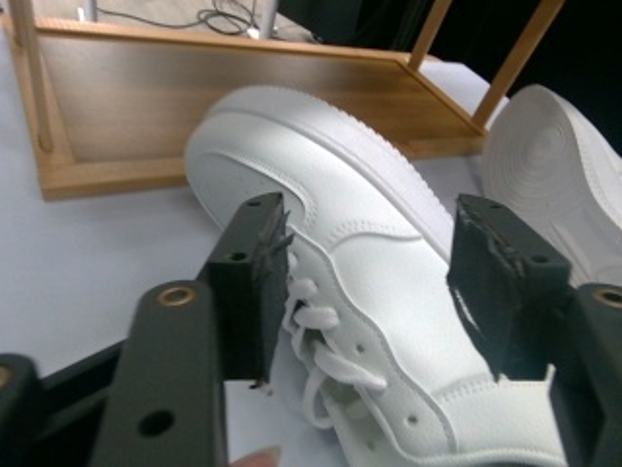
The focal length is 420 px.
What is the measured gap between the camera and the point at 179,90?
37.8cm

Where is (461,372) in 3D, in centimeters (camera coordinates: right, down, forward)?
(5.7, 5.3, 15.6)

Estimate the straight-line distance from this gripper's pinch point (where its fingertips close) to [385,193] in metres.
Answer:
0.087

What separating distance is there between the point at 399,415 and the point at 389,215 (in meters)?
0.082

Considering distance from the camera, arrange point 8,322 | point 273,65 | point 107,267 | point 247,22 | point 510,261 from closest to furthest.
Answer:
1. point 510,261
2. point 8,322
3. point 107,267
4. point 273,65
5. point 247,22

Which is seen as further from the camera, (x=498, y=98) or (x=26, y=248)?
(x=498, y=98)

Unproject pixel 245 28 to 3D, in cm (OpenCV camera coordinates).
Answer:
(-33.5, -107.0, 222.7)

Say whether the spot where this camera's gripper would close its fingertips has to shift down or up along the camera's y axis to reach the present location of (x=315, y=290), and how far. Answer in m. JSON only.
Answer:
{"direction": "down", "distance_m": 0.028}

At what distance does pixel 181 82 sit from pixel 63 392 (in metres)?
0.363

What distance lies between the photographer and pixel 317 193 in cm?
18.8

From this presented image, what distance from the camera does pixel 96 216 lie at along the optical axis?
0.262m

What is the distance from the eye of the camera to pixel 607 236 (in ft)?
0.916

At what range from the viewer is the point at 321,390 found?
194 mm

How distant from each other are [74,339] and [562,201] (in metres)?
0.337

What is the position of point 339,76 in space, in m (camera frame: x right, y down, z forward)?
(0.034, -0.186, 0.500)

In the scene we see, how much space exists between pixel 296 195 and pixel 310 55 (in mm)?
384

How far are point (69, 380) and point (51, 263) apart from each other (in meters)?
0.189

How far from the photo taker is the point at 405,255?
0.587 feet

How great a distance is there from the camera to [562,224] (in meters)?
0.314

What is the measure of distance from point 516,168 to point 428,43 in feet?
0.869

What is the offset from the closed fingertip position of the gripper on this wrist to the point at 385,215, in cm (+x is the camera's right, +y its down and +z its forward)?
(2.0, -0.4, 7.8)

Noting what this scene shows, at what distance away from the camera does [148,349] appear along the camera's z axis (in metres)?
0.066

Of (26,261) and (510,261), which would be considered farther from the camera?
(26,261)

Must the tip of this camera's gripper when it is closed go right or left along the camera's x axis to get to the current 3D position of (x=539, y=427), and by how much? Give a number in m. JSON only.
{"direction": "right", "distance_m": 0.070}

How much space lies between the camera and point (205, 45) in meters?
0.453

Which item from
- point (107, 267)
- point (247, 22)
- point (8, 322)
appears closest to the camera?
point (8, 322)

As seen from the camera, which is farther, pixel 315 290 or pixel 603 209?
pixel 603 209
